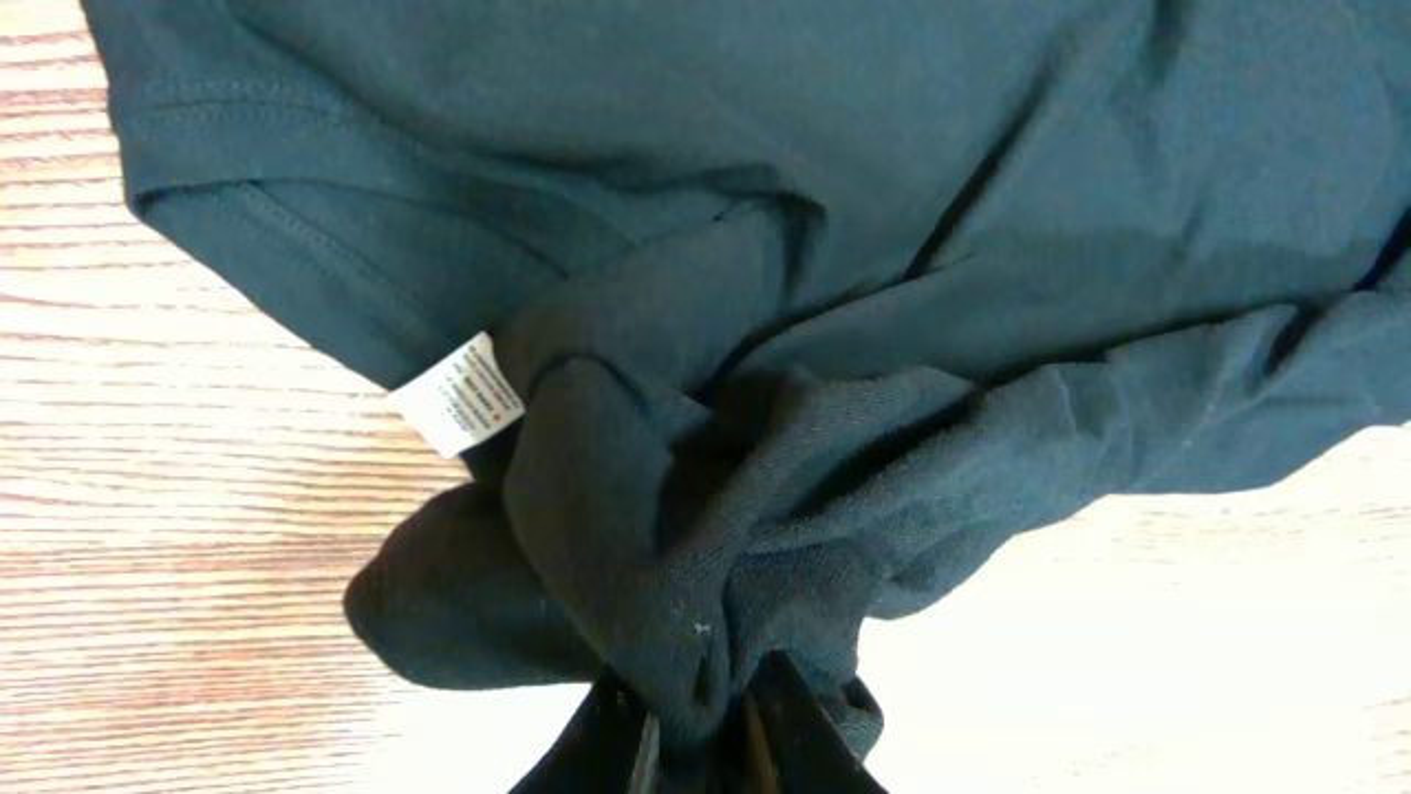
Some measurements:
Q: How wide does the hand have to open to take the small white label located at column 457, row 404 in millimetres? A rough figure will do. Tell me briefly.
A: Just about 29mm.
